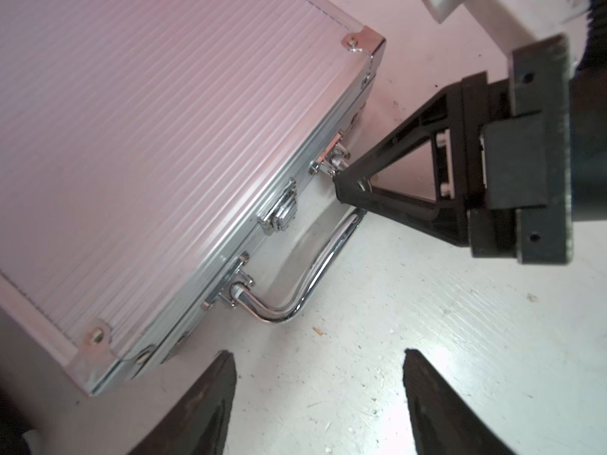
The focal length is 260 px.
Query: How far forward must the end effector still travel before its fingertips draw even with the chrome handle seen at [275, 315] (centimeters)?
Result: 5.2 cm
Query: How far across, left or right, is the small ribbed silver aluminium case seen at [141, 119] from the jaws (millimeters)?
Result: 83 mm to the left
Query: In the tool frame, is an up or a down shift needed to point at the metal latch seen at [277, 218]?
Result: Up
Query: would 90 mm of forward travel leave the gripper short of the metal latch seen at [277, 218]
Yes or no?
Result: No
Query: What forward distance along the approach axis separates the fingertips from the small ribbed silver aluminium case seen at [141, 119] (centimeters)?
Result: 6.8 cm
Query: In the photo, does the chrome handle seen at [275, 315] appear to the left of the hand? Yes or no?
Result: Yes
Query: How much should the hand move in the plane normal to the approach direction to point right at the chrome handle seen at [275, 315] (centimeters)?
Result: 2.4 cm to the left / 2.8 cm down
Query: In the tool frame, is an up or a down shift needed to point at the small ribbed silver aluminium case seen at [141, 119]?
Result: Up
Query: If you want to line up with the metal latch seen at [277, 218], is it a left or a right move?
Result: Left
